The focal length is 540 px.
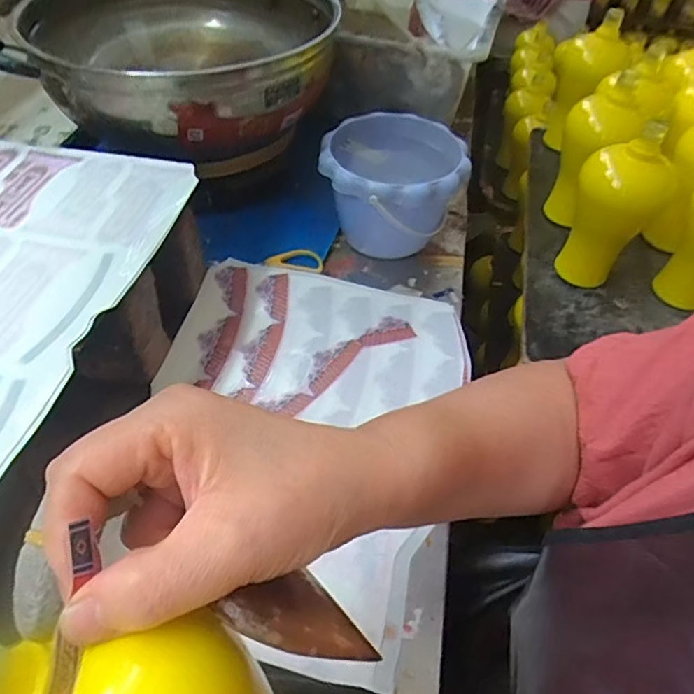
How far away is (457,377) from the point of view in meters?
0.522

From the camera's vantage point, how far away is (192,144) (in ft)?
1.806

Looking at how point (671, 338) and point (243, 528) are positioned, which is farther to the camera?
point (671, 338)

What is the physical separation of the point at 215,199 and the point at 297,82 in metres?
0.170

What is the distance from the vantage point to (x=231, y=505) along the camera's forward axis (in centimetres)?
17.7

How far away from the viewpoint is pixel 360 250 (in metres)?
0.663

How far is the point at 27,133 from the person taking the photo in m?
0.708

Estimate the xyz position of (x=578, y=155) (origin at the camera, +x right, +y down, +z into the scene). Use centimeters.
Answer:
(33.5, -27.7, 78.9)

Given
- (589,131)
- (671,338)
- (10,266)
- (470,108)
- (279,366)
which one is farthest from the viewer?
(470,108)

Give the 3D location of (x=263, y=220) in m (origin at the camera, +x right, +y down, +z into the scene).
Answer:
(-0.103, -0.156, 0.673)

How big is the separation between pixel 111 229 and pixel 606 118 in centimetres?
61.7

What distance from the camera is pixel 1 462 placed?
31.3 centimetres

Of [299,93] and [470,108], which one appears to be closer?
[299,93]

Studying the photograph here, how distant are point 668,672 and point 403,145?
0.575m

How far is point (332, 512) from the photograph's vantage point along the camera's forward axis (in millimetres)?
191

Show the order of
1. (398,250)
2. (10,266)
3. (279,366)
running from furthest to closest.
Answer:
(398,250) > (279,366) > (10,266)

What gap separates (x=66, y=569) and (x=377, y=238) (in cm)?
50.1

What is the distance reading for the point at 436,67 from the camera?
0.713m

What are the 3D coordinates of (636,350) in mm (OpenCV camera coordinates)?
(159, 2, 299)

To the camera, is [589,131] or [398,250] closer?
[398,250]

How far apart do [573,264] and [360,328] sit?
0.353 meters

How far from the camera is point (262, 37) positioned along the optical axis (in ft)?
2.247

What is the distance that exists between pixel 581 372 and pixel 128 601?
0.870ft
